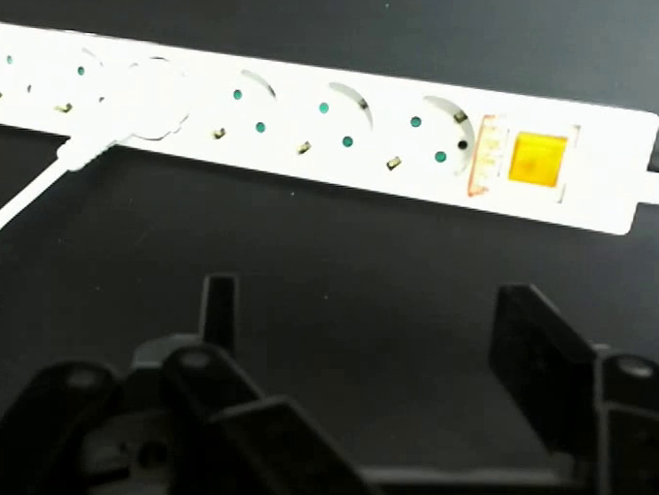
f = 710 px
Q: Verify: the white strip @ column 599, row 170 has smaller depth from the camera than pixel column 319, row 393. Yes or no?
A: yes
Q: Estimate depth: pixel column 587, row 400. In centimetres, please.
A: around 12.7 centimeters
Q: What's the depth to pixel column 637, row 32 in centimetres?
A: around 32.2 centimeters
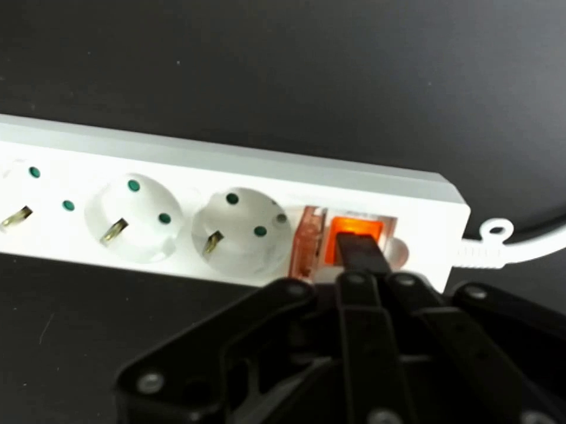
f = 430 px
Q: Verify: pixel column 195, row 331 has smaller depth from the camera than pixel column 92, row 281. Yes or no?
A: yes
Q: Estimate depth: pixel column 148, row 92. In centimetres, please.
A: around 18.8 centimeters
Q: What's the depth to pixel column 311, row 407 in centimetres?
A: around 8.3 centimeters
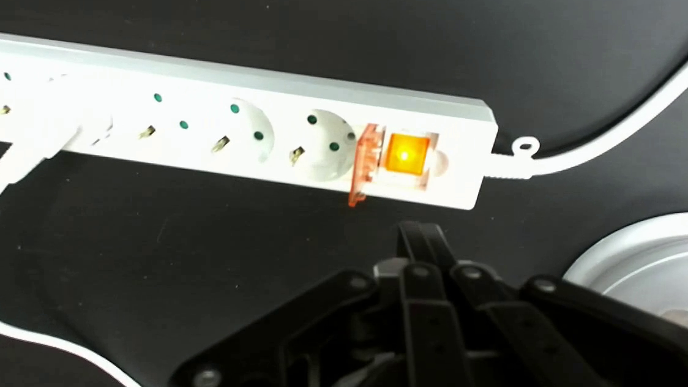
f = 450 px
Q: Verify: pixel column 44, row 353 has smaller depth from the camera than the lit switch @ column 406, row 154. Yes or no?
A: no
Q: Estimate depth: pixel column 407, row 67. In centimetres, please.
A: around 24.3 centimeters
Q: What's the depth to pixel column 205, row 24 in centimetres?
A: around 24.3 centimeters
